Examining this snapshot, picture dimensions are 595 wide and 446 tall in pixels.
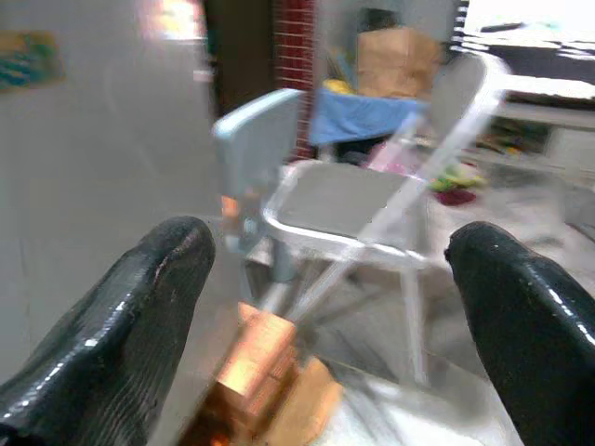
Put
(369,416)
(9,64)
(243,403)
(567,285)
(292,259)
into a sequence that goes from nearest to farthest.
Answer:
(567,285), (9,64), (243,403), (369,416), (292,259)

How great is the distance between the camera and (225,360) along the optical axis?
0.742 meters

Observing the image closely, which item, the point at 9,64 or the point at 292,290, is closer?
the point at 9,64

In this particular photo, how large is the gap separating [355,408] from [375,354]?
15.6 centimetres

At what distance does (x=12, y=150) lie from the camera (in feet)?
0.987

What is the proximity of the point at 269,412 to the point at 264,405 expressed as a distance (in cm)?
3.9

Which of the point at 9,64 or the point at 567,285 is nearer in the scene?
the point at 567,285

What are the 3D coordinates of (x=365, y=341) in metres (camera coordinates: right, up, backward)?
(0.181, -0.326, -0.999)

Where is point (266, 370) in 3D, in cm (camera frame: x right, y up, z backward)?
(-6.5, -30.8, -76.3)

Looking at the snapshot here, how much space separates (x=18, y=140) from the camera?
30.3 cm

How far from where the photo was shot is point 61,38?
322 mm

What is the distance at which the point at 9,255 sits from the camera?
0.313 m

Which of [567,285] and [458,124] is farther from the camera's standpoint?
[458,124]

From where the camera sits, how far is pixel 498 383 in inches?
3.15

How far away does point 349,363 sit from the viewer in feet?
3.101

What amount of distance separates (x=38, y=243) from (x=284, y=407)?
2.035ft

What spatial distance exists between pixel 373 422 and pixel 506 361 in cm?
87.2

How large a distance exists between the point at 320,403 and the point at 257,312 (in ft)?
0.826

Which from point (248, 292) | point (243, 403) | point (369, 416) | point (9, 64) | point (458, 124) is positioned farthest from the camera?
point (248, 292)

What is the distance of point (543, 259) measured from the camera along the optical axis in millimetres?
75

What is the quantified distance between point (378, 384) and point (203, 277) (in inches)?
36.03

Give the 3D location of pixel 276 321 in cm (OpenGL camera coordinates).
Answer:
(-4.8, -22.7, -83.8)

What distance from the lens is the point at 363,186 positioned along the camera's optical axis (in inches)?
36.54
